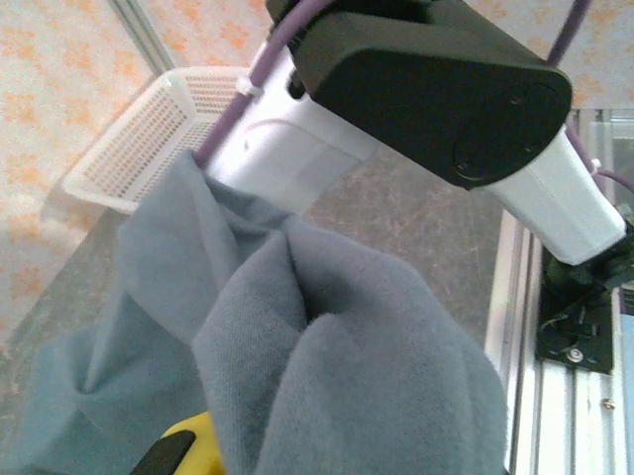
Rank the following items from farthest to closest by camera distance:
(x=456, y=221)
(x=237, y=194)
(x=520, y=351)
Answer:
(x=456, y=221) → (x=520, y=351) → (x=237, y=194)

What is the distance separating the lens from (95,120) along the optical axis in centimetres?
72.0

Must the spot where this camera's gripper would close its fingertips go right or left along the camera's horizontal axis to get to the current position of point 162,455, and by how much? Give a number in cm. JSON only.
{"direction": "left", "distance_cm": 2.4}

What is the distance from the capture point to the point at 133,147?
0.762 metres

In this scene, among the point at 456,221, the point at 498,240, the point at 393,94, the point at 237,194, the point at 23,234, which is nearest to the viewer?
the point at 393,94

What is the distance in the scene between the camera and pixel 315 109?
16.2 cm

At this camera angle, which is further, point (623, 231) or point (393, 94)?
point (623, 231)

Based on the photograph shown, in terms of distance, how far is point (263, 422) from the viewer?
0.235 ft

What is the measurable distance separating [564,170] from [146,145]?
0.752 metres

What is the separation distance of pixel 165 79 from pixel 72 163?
0.252 m

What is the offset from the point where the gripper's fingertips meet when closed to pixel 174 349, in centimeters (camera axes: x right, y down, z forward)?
(-9.3, 4.0, 16.5)

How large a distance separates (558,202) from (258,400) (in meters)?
0.261

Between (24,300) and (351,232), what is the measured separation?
55.9 centimetres

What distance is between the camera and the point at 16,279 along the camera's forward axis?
63.4 centimetres

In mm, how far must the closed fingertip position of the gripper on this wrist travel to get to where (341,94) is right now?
99

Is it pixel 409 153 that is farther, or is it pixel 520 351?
pixel 520 351

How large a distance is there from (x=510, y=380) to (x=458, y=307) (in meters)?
0.098

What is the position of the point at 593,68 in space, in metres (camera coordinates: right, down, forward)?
(0.398, -0.240, 0.546)

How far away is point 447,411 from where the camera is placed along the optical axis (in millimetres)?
66

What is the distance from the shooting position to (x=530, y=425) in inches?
15.17

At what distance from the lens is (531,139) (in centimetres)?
17.9

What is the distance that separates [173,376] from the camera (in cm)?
26.2

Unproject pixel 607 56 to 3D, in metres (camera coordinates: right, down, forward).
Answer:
(0.404, -0.248, 0.528)

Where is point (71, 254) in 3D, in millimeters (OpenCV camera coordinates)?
(-443, 30, 712)

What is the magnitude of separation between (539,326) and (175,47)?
2.624ft

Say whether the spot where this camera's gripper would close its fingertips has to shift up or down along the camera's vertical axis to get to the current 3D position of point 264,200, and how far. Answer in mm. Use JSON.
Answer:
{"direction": "up", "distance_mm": 54}
